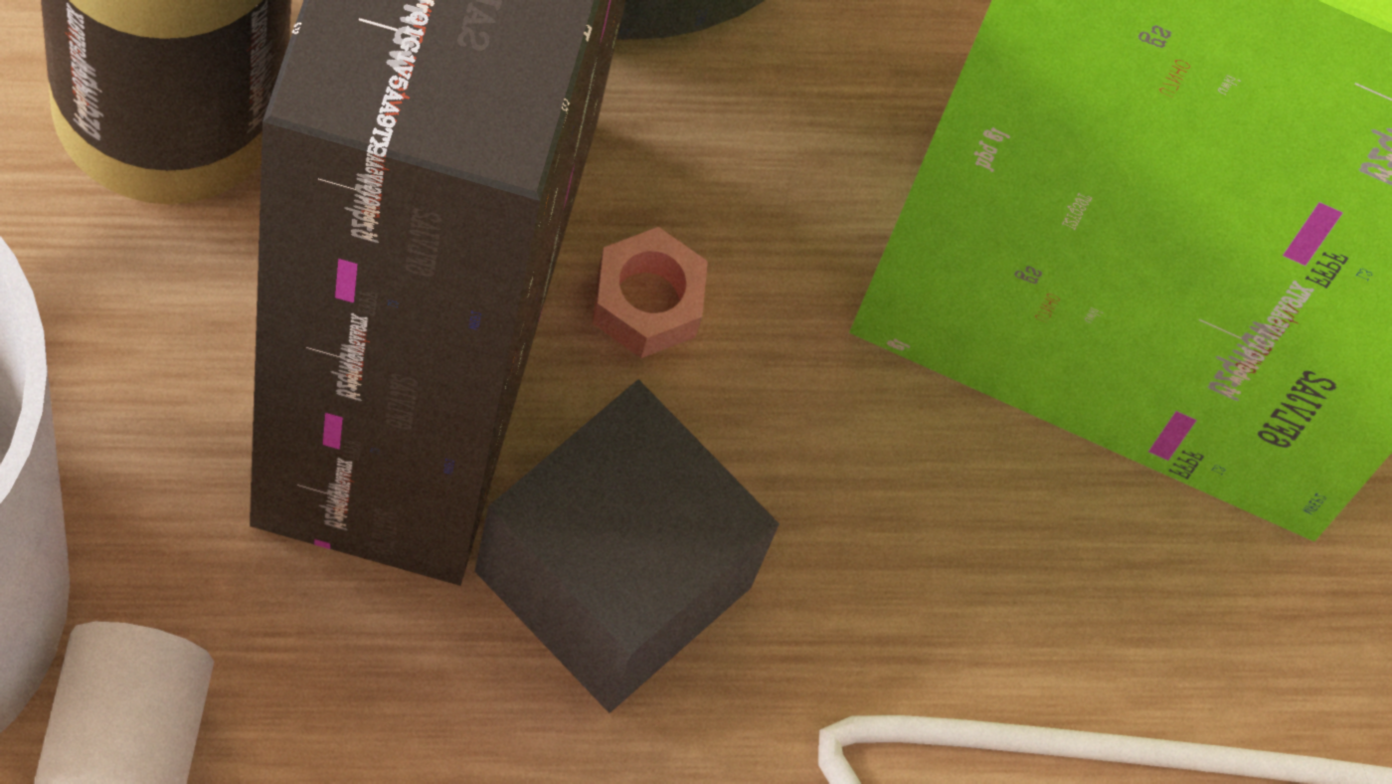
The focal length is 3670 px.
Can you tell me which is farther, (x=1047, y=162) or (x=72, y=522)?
(x=72, y=522)

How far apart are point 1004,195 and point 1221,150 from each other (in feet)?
0.169

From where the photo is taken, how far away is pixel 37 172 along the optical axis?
674 mm

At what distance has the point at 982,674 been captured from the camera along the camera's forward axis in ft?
2.170

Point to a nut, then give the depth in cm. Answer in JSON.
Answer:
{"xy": [661, 263], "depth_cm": 67.6}

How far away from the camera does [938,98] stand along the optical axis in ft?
2.304

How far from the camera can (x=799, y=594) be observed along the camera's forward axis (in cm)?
66.3

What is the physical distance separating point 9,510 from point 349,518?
9.6cm

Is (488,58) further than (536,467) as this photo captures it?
No

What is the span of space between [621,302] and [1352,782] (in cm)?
15.7

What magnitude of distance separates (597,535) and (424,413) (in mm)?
54

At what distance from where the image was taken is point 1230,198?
58.0cm

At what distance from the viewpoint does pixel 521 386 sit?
67.0cm

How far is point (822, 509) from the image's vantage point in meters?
0.669

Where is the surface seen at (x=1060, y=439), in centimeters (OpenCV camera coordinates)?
(6.7, 0.9, 68.0)

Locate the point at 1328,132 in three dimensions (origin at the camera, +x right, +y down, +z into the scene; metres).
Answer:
(0.095, -0.039, 0.551)

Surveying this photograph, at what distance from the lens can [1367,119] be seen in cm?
54.3

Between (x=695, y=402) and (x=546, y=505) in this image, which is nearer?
(x=546, y=505)
